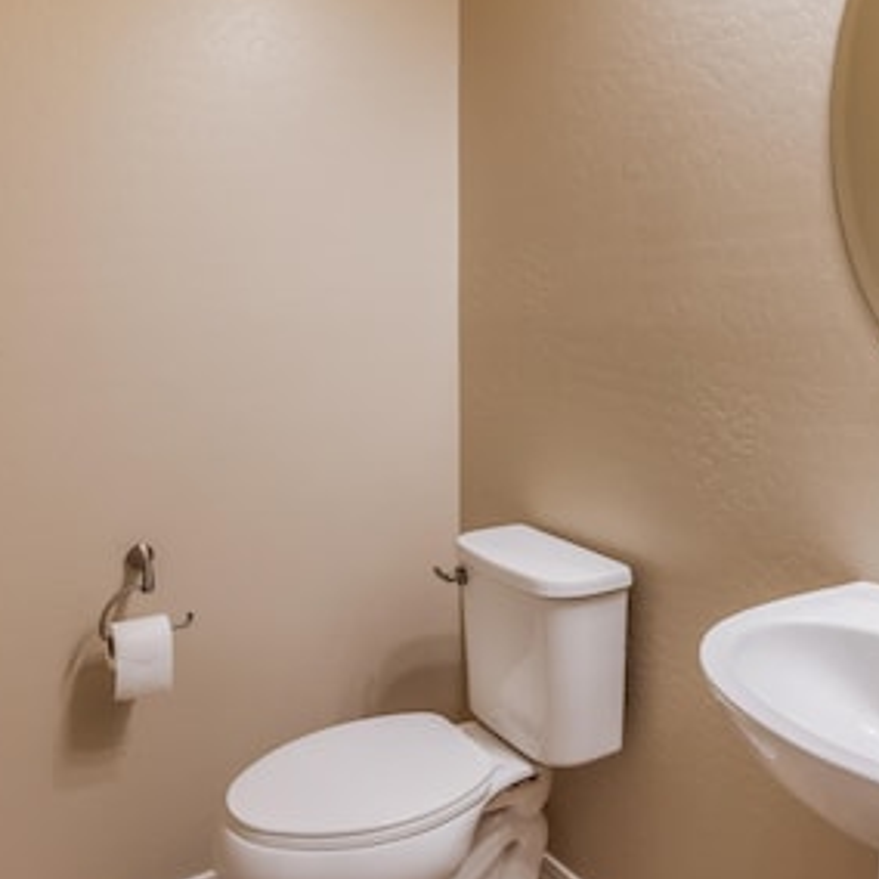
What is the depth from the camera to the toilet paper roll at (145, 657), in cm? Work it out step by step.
Edge pixels: (142, 615), (142, 699)
True size across the view ≈ 15.4 cm
Size in pixels = 699 − 615 = 84 px
Focal length ≈ 860 px
Depth = focal length × true size ÷ size in pixels = 860 × 15.4 ÷ 84 = 157.7 cm
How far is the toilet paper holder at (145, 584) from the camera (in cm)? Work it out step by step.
Edge pixels: (140, 541), (176, 633)
True size across the view ≈ 19.2 cm
Size in pixels = √((176 − 140)² + (633 − 541)²) = 99 px
Depth = focal length × true size ÷ size in pixels = 860 × 19.2 ÷ 99 = 166.8 cm
